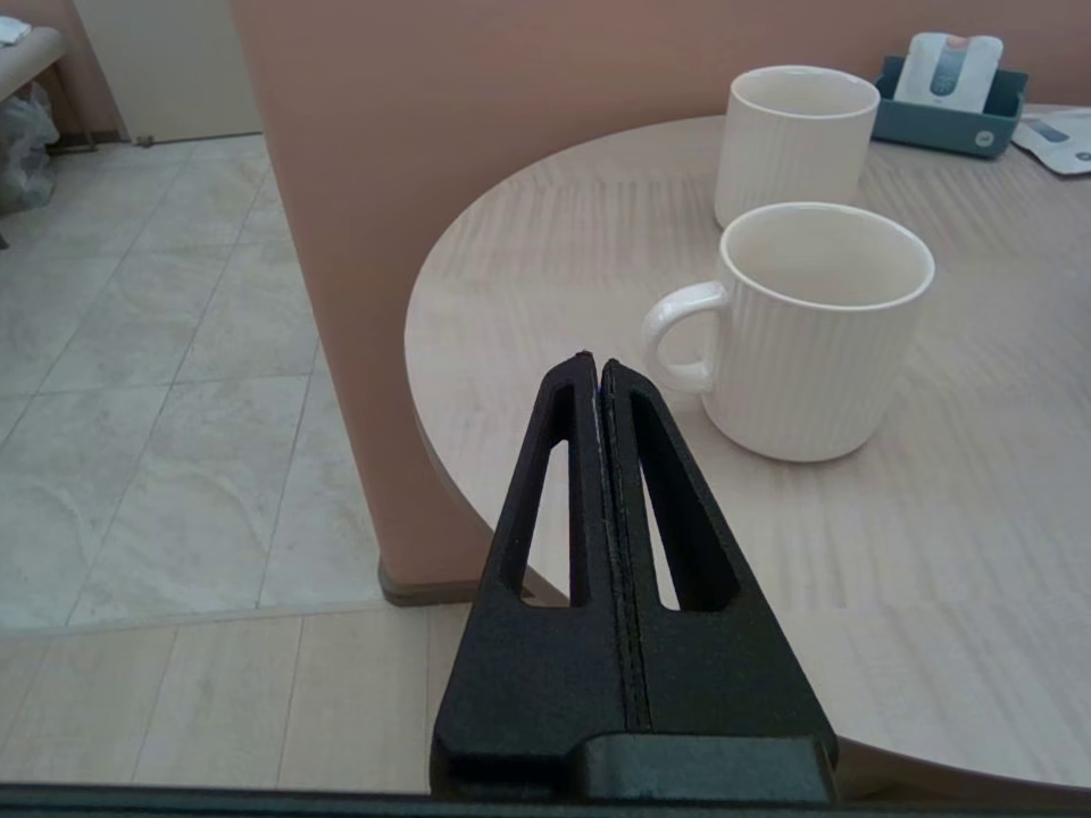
Query: Am I right that the cup near (x=826, y=270) is wider than 50 mm?
A: Yes B: No
Result: A
Query: Report the depth value at the cup near (x=826, y=270).
A: 233 mm B: 358 mm
Result: B
